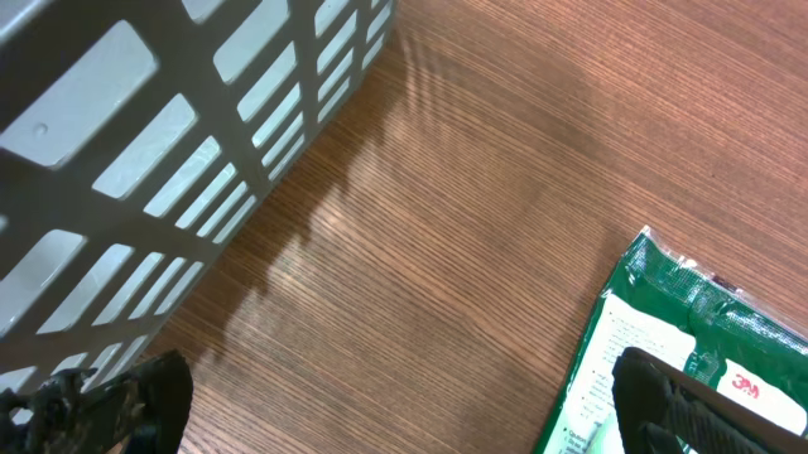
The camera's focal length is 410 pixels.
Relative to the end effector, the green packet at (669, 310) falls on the right.
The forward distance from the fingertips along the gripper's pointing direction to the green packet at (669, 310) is 12 cm.
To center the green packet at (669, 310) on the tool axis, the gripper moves 15 cm to the right and 7 cm down.
